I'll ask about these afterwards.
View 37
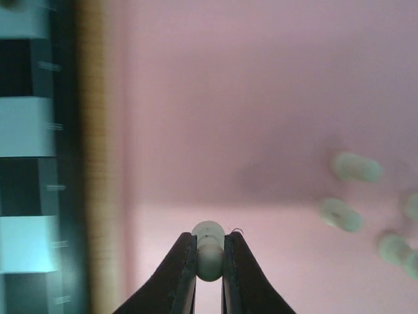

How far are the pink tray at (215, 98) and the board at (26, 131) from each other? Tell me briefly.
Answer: Approximately 106 millimeters.
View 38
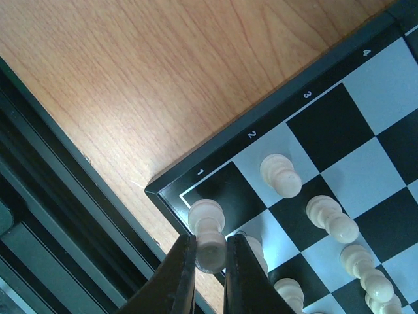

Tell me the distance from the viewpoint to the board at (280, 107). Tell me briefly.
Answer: The board at (280, 107) sits about 121 millimeters away.
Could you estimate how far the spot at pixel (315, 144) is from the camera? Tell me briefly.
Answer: It's roughly 125 millimeters from the lens.
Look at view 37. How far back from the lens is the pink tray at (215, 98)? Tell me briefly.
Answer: The pink tray at (215, 98) sits about 148 millimeters away.
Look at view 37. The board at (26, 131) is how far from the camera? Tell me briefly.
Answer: Roughly 138 millimeters.
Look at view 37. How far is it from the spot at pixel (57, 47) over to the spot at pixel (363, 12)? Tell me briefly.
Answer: Roughly 171 millimeters in a straight line.
